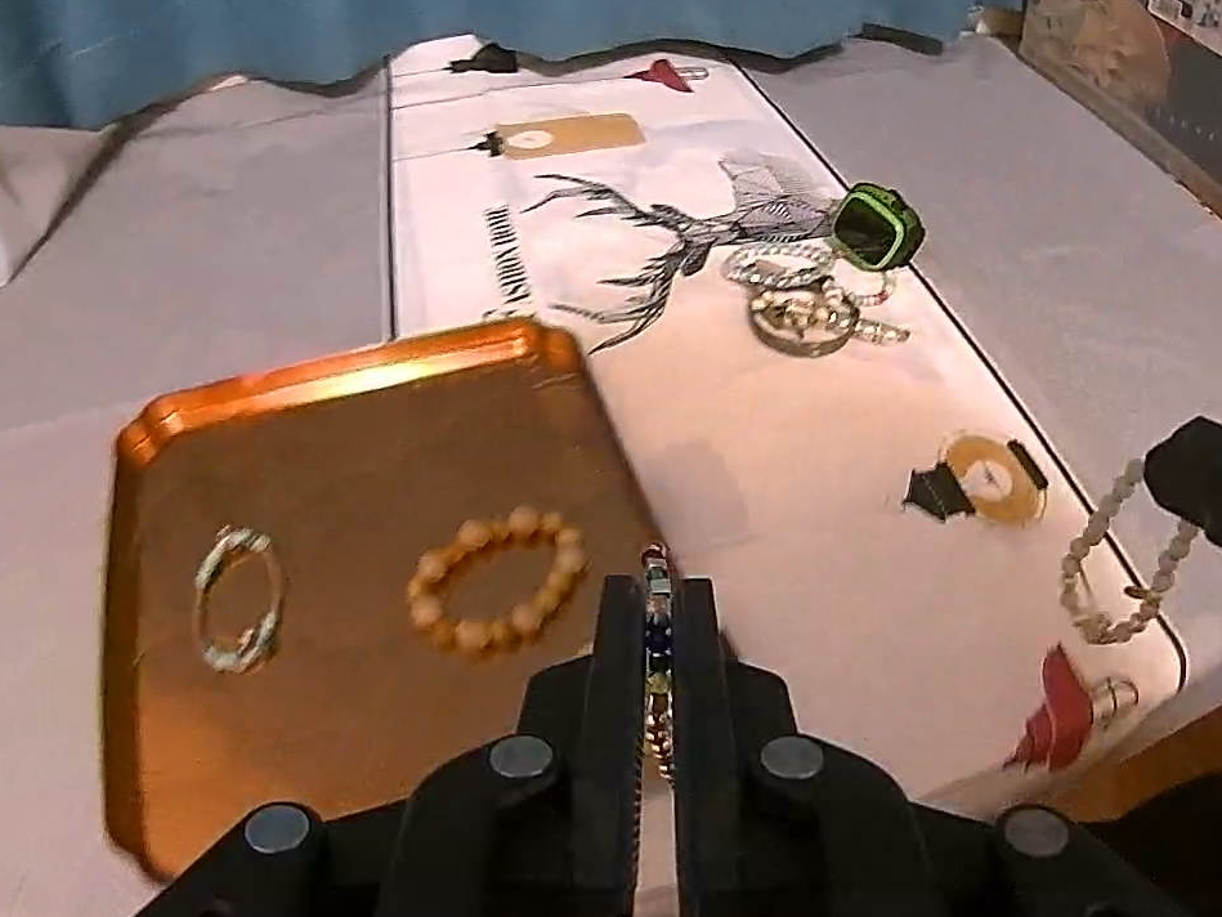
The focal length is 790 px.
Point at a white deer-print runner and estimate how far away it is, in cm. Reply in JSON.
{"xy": [536, 218], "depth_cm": 51.6}
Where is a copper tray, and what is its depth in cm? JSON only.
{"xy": [191, 424], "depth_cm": 37.7}
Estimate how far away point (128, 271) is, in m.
0.47
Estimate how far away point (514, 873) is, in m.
0.07
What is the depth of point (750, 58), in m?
0.72
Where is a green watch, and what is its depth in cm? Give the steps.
Pixel: (874, 224)
Edges: (840, 205), (914, 254)
Span in the image = sqrt((914 - 840)^2 + (254 - 205)^2) = 89 px
Physical span ≈ 5.6 cm
Depth = focal length * physical span / span in the image = 790 * 5.6 / 89 = 49.7 cm
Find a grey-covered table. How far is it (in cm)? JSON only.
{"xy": [1052, 193], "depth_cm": 57.7}
